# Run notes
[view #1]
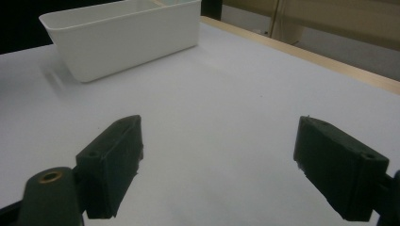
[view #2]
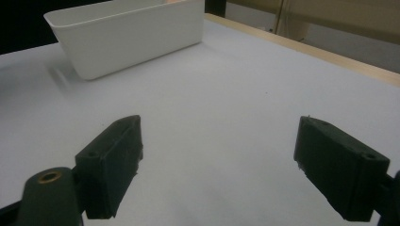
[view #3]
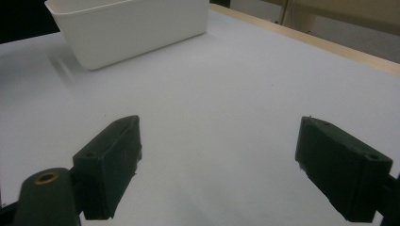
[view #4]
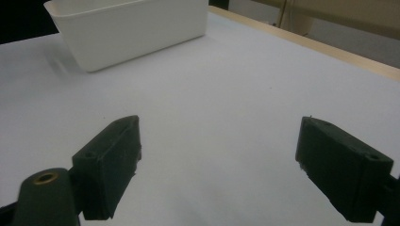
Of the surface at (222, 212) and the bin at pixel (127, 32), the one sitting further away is the bin at pixel (127, 32).
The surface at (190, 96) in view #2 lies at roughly 31 cm from the camera.
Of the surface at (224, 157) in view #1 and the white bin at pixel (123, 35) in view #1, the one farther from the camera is the white bin at pixel (123, 35) in view #1.
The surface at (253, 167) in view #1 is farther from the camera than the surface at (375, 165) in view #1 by 16 cm.
